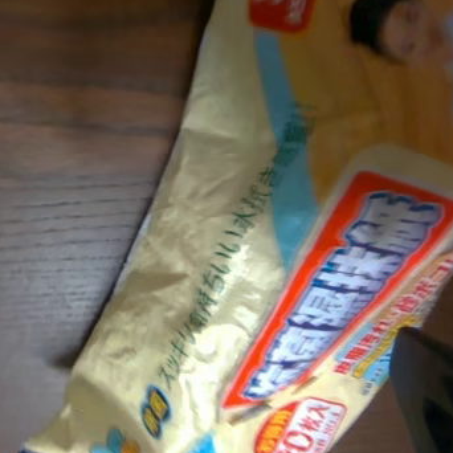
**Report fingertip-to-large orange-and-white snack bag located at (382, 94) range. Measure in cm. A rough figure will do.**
8

